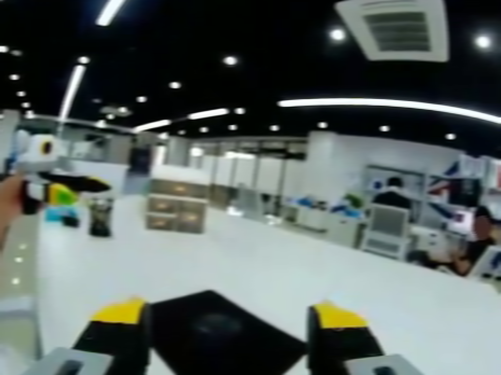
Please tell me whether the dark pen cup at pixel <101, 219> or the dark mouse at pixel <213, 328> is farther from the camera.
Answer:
The dark pen cup
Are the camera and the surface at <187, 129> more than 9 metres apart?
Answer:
No
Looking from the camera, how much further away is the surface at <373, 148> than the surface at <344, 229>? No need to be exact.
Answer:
2.1 metres
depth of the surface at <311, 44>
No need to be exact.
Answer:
2.4 metres
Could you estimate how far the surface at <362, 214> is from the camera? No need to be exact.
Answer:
2.9 metres
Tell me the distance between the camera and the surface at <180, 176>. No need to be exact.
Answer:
0.8 metres
